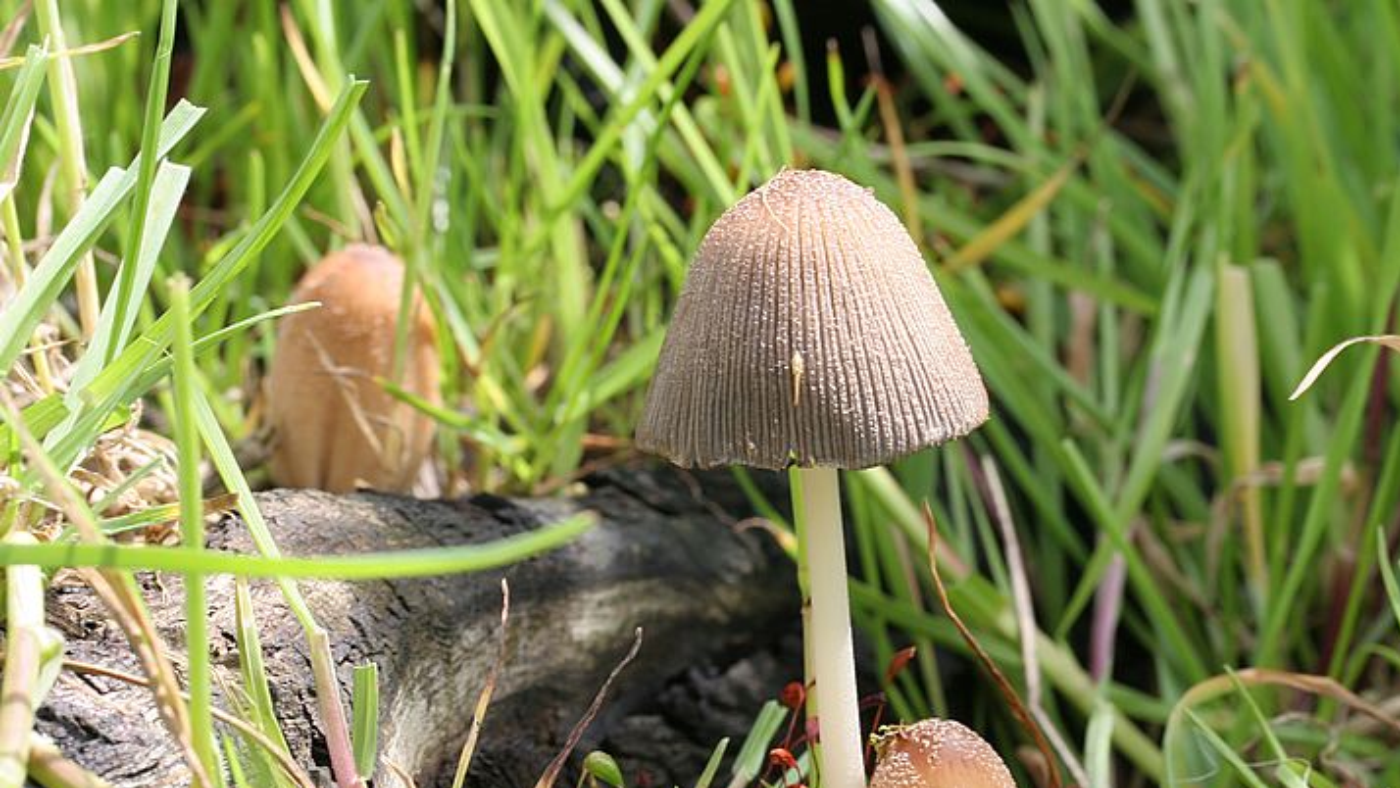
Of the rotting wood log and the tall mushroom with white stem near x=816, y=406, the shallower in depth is the tall mushroom with white stem.
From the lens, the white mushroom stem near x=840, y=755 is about 18.4 cm away.
